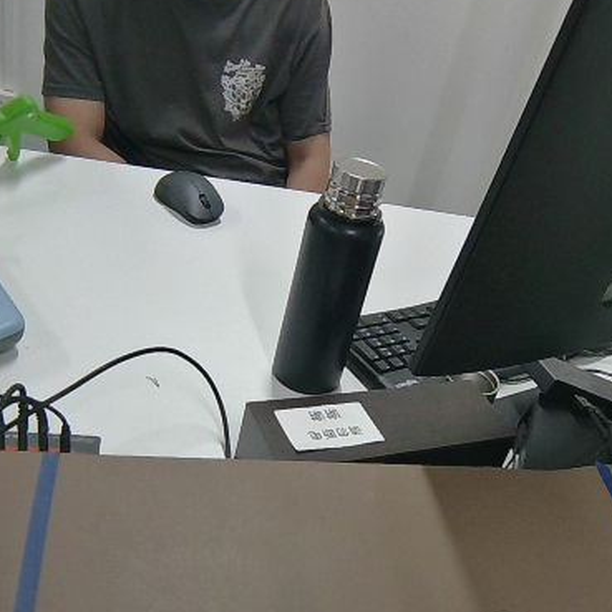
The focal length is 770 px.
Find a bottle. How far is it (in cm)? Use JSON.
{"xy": [345, 228], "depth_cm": 65.4}
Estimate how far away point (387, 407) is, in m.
0.66
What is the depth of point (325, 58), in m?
1.31
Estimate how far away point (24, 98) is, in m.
0.91
